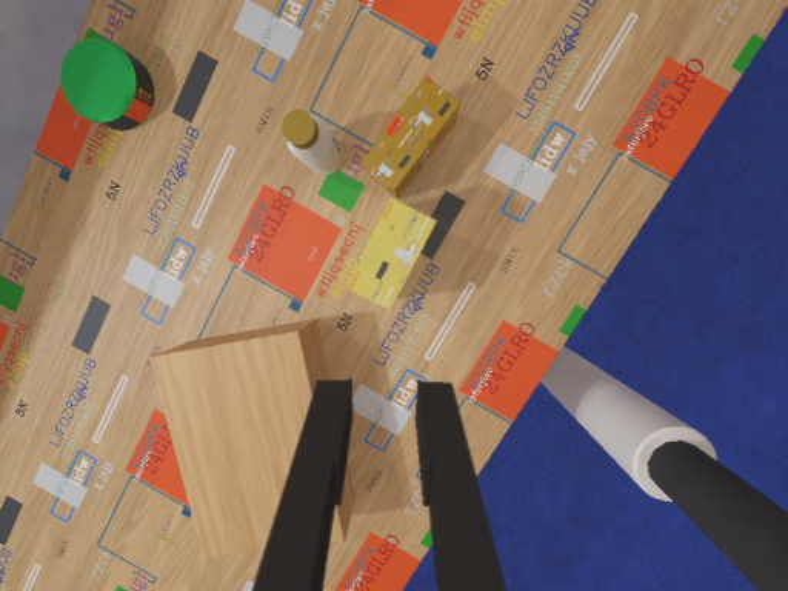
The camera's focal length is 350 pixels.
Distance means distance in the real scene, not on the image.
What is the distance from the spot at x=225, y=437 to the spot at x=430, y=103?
15.6 inches
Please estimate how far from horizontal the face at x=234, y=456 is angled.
0°
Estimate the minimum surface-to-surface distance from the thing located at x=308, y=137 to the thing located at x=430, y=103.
1.3 inches
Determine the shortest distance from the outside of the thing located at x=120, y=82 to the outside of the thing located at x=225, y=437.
10.1 inches
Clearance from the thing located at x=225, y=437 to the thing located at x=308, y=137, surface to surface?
6.6 inches
